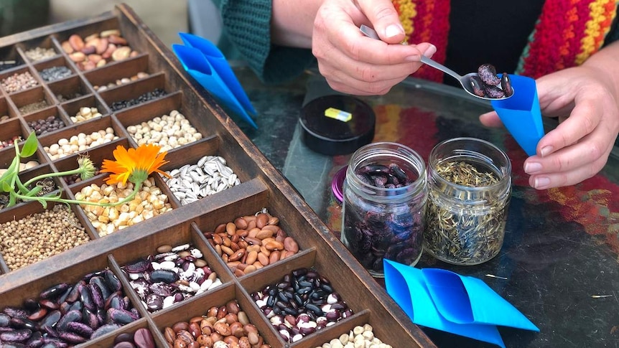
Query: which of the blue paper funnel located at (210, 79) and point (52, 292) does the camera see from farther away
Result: the blue paper funnel located at (210, 79)
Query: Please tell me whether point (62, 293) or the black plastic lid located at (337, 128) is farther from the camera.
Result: the black plastic lid located at (337, 128)
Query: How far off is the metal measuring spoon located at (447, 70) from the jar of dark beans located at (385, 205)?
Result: about 4.9 inches
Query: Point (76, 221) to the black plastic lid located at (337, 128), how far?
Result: about 9.4 inches
